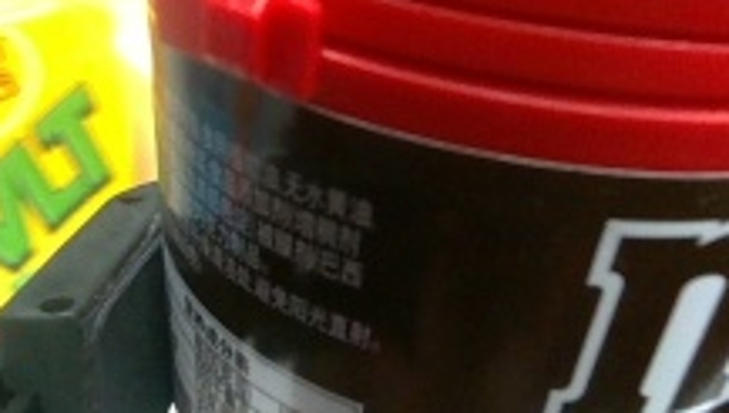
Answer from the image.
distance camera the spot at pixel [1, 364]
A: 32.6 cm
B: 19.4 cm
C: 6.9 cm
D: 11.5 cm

C

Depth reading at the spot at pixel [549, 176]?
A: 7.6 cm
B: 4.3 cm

B

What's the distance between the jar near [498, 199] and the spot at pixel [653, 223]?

1.0 cm

